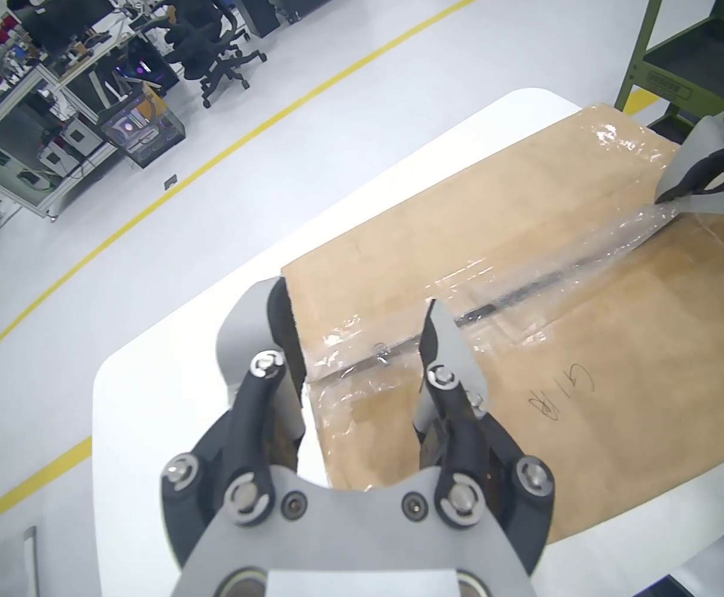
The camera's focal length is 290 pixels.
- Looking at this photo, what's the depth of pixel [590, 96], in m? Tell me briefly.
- The z-distance from the camera to pixel [590, 96] is 1.242 meters.
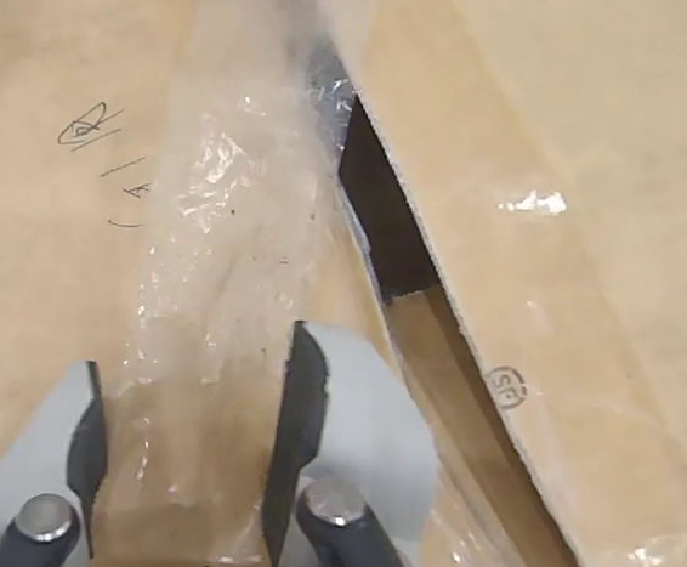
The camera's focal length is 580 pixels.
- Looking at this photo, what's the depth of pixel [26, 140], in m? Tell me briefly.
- The z-distance from the camera to pixel [26, 140] is 0.139 meters.
